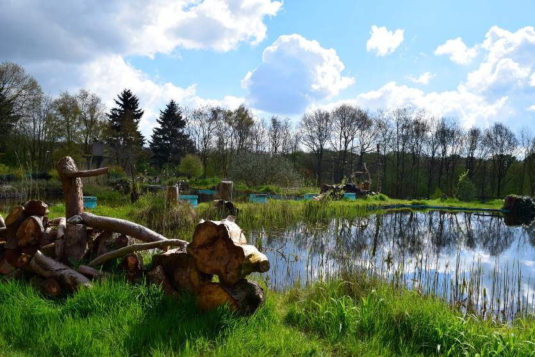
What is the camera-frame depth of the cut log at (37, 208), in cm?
347.5
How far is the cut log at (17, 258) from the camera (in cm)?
329.9
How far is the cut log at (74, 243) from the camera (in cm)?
330.5
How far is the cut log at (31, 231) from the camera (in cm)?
329.3
